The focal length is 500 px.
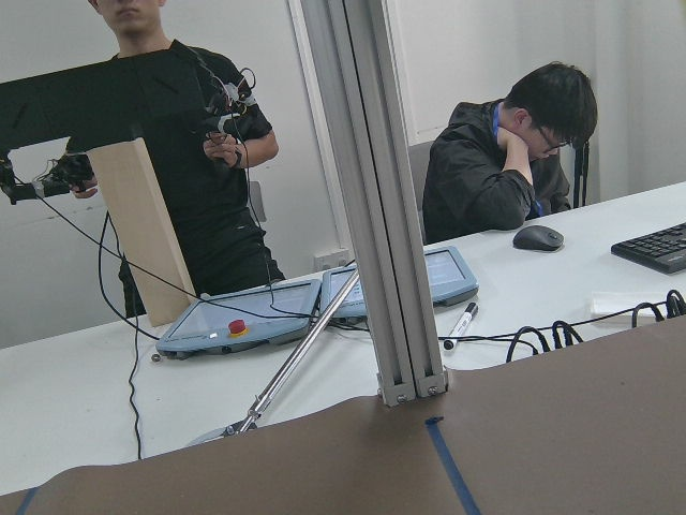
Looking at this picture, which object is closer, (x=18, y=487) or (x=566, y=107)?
(x=18, y=487)

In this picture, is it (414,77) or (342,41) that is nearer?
(342,41)

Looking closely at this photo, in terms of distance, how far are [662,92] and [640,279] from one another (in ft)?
5.12

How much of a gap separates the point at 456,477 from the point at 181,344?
643 mm

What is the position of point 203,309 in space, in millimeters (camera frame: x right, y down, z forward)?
(-299, 105, 1063)

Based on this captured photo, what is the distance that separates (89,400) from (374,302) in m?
0.64

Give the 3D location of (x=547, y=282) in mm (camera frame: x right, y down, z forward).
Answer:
(376, 41, 922)

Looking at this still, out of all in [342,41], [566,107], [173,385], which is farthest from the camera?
[566,107]

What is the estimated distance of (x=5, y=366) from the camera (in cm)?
107.7

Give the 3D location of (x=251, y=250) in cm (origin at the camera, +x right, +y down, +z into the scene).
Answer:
(-25.8, -2.8, 139.8)

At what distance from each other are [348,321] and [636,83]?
1943 millimetres

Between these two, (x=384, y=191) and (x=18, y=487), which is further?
(x=18, y=487)

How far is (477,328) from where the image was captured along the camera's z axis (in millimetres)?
818

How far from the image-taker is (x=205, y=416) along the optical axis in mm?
743

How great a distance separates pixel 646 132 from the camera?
2152 mm

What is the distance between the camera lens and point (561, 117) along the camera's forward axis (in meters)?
1.24

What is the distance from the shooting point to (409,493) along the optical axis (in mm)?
402

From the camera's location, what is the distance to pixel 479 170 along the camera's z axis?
1.28 m

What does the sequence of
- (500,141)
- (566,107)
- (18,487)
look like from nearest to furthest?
(18,487)
(566,107)
(500,141)

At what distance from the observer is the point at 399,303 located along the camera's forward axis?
1.555 feet

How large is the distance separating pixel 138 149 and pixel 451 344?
0.73 metres

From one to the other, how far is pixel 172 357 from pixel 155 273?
0.737 feet

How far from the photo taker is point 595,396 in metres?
0.46
